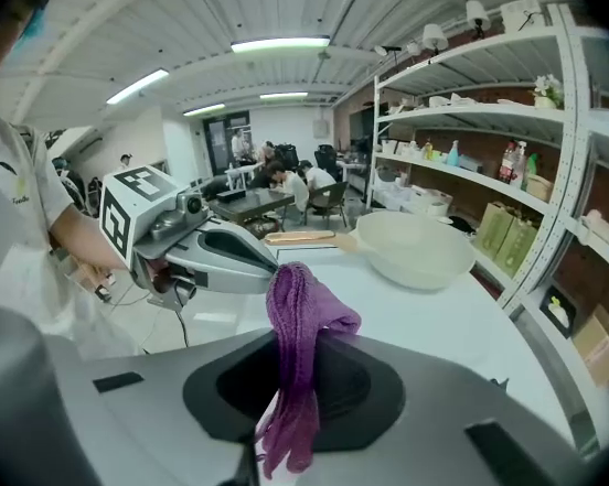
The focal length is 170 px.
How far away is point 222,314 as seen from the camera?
1.260m

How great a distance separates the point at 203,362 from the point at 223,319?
1.460m

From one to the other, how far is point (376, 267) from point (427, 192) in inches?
53.60

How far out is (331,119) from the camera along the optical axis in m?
5.202

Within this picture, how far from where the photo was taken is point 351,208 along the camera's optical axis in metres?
3.087

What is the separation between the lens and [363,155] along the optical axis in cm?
310.0

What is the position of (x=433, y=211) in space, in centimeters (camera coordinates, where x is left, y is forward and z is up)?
(-105.8, 118.6, 26.7)

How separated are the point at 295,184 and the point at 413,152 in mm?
1395

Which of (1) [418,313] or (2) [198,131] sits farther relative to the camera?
(2) [198,131]

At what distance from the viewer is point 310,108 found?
4933 mm

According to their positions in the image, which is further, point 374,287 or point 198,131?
point 198,131

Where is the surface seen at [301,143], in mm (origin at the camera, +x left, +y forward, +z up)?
(72, 5423, 3508)

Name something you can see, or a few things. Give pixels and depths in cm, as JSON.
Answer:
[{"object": "cloth", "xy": [299, 306], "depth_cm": 9.4}]

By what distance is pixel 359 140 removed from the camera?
2.876 m

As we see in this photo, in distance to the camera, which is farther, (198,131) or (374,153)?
(198,131)

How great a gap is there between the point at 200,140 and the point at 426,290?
684.7cm

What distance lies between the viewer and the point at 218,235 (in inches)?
6.79

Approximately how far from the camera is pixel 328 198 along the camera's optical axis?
2047 mm
